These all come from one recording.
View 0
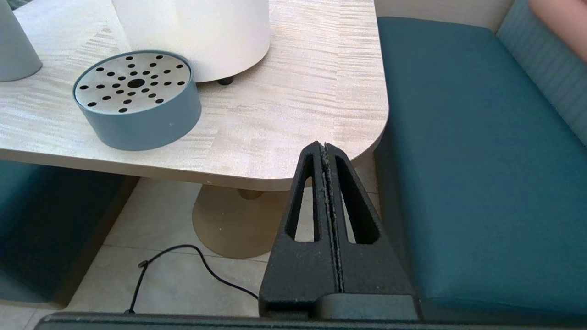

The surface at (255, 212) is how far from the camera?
109.8 cm

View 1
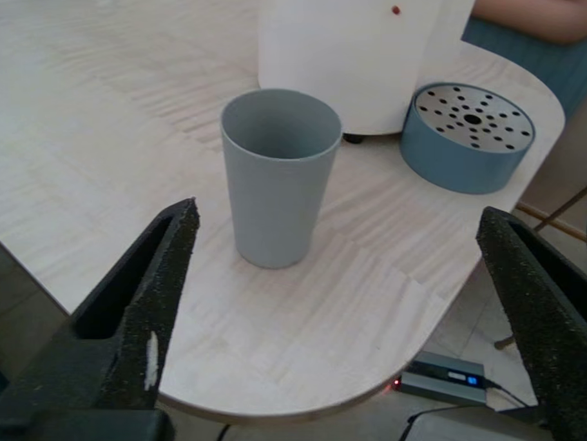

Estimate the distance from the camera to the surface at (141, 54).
55.7 cm

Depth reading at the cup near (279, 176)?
25.8 cm

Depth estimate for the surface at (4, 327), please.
104.0 cm

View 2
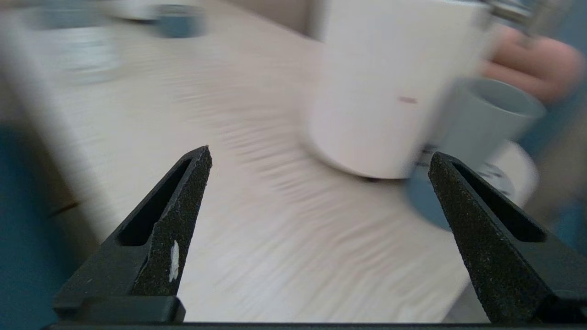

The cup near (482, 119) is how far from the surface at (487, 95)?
6.6 cm

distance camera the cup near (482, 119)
31.6 cm

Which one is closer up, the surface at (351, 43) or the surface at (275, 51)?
the surface at (351, 43)

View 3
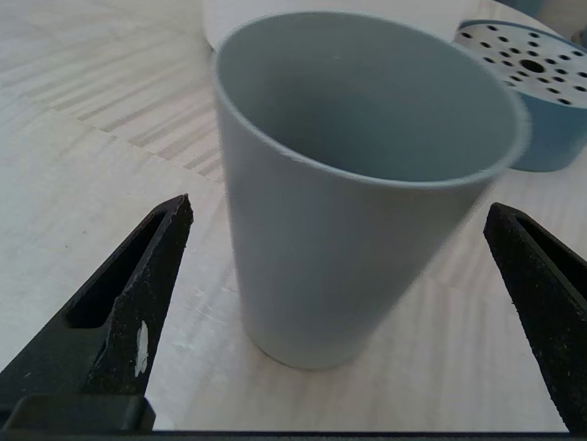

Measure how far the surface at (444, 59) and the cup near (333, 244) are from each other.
7.1 cm

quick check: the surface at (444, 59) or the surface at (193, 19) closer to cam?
the surface at (444, 59)

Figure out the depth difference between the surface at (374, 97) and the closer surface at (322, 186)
5.4 cm

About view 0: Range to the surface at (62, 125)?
34.0 cm

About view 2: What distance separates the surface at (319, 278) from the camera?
31.4 cm

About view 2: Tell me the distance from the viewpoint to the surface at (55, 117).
48.2 cm

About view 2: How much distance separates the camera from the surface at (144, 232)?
9.0 cm

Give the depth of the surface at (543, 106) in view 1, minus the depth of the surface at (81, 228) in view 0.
-33.6 cm

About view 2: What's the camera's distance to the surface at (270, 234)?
34.8 cm

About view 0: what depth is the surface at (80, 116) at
35.1 cm

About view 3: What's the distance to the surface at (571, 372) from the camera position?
8.4 cm

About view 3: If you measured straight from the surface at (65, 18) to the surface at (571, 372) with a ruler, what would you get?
43.6 cm

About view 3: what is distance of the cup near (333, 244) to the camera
10.1 cm

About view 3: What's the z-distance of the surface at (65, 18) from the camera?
35.9 cm

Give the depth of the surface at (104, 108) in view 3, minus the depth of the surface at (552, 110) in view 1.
-27.5 cm

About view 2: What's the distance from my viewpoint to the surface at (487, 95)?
35.9 cm

